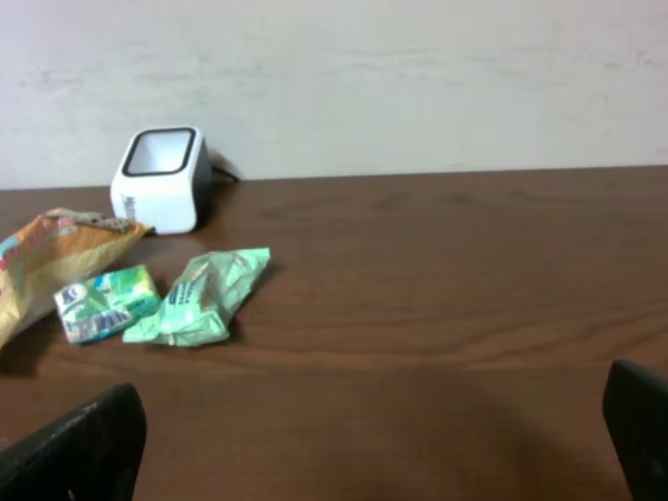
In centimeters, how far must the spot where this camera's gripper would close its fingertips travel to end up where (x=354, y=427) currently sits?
19.5

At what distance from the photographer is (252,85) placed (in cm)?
55.8

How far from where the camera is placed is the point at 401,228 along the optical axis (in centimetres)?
47.9

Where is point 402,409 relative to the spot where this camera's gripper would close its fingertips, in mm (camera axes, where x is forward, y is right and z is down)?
(189, 38, 66)

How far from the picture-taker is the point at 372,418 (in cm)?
28.0

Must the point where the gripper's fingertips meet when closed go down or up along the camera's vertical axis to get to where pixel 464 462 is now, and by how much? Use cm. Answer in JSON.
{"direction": "down", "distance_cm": 8.5}

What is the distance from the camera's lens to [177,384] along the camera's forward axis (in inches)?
12.64

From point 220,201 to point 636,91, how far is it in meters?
0.527

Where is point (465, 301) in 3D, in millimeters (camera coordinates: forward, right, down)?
(368, 109, 42)

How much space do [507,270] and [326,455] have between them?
0.234 m

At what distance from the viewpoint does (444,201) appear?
0.525m

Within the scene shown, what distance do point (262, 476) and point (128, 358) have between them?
15.4 cm

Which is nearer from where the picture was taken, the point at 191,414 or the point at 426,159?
the point at 191,414

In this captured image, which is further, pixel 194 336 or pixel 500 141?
pixel 500 141

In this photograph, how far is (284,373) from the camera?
31.9cm

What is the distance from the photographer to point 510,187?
0.544 metres

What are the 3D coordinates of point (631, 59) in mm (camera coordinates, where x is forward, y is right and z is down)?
(502, 348, -224)

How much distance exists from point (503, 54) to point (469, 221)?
207 mm

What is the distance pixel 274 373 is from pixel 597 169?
0.499 metres

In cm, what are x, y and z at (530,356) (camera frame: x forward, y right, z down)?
(30.9, 13.9, 7.5)

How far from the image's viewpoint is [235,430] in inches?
11.14

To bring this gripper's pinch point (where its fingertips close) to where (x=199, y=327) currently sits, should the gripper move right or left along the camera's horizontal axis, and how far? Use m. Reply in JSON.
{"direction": "left", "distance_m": 0.100}

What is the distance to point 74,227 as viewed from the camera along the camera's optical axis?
40.9cm

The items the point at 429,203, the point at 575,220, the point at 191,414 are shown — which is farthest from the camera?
the point at 429,203

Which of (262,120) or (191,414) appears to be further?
(262,120)

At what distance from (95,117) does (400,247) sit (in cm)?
43.7

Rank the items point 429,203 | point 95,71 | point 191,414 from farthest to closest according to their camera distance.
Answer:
point 95,71, point 429,203, point 191,414
